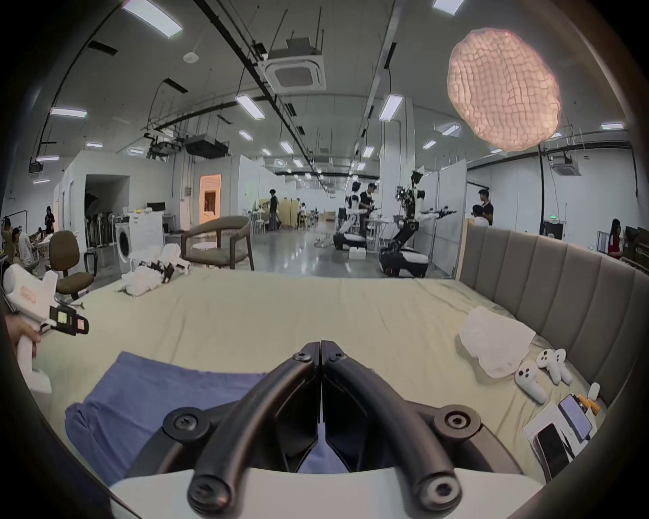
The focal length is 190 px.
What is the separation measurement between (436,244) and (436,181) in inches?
45.71

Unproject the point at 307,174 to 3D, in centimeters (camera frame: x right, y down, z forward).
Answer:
(-72.4, -347.7, 733.2)

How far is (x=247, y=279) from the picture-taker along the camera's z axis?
908 millimetres

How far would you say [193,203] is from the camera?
20.654ft

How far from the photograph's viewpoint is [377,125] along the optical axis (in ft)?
18.144

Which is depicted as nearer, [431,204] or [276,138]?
[431,204]

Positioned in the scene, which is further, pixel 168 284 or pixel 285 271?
pixel 285 271

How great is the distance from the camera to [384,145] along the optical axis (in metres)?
5.231

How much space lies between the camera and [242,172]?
250.03 inches

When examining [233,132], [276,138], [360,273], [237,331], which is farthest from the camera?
[276,138]

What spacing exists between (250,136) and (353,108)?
13.120 ft

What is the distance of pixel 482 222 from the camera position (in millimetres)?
2420

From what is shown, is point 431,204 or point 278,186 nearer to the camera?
point 431,204

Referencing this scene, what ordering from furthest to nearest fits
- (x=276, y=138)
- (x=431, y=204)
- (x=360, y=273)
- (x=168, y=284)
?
1. (x=276, y=138)
2. (x=431, y=204)
3. (x=360, y=273)
4. (x=168, y=284)

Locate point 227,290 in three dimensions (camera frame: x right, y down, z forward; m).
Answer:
(-0.419, 0.130, 0.753)

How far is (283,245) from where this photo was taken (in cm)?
461.8

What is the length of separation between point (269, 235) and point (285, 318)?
586.9 centimetres

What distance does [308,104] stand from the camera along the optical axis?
5275 millimetres

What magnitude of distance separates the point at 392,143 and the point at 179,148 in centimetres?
769.6

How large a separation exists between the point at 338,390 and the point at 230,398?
1.095 feet

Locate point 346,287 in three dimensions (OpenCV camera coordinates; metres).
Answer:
(0.101, 0.124, 0.879)

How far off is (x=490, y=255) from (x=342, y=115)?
707.1 centimetres

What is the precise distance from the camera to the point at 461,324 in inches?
21.33
